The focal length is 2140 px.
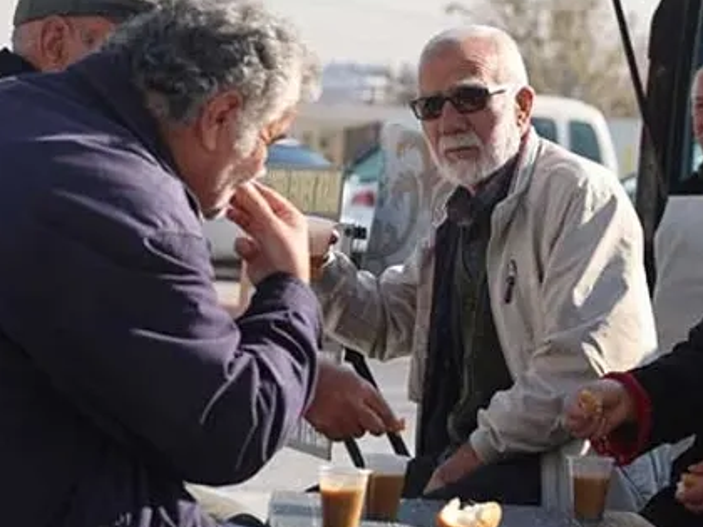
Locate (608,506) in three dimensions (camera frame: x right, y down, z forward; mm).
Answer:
(485, 459, 4022)

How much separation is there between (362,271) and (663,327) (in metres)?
1.01

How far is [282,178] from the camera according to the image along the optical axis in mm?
5320

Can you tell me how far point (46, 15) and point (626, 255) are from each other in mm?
1334

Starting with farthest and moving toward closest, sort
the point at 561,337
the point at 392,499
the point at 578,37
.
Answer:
1. the point at 578,37
2. the point at 561,337
3. the point at 392,499

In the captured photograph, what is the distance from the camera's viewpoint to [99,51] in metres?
3.03

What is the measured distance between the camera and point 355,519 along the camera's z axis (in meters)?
3.31

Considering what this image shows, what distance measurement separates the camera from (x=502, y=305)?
4376mm

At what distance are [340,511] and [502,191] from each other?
1297 millimetres

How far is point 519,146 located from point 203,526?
69.5 inches

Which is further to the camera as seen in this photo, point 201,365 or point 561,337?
point 561,337

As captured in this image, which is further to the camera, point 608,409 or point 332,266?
point 332,266

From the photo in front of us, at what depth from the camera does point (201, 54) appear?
9.54 ft

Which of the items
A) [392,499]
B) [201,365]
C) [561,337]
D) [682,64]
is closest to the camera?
[201,365]

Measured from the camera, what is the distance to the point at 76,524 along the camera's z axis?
279 cm

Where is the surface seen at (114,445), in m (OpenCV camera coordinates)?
(-0.31, 0.24, 2.85)

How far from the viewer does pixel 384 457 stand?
3.61 m

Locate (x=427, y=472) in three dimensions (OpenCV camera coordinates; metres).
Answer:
(0.16, 0.44, 4.47)

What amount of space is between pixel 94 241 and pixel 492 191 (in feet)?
5.93

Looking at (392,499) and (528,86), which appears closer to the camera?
(392,499)

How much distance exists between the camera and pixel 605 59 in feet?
193

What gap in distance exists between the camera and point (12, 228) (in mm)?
2735

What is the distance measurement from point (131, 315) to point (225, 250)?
16639 mm
